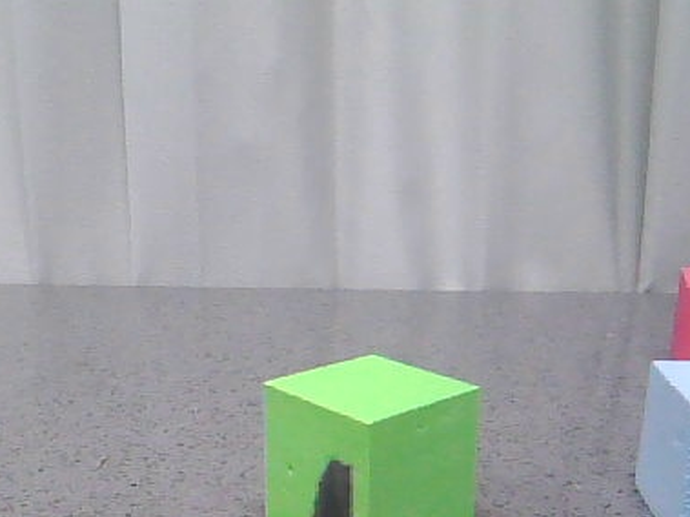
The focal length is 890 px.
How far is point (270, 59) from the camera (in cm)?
74.2
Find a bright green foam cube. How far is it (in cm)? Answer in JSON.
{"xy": [397, 423], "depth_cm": 31.2}
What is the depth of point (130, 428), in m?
0.469
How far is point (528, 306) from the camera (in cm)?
72.8
